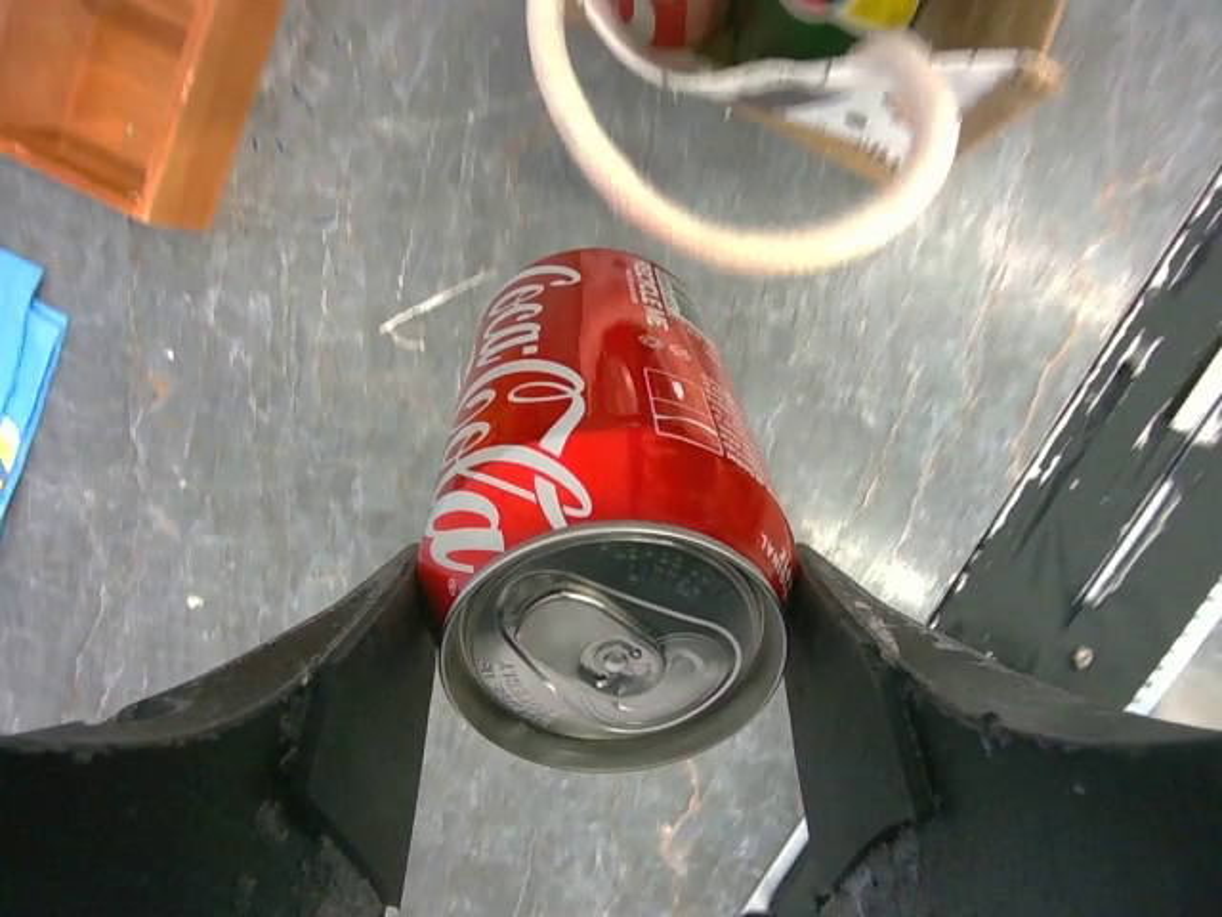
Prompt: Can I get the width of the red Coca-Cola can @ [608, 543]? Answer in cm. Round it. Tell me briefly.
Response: 6 centimeters or so.

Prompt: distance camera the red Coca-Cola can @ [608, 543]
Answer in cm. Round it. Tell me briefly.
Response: Approximately 11 centimeters.

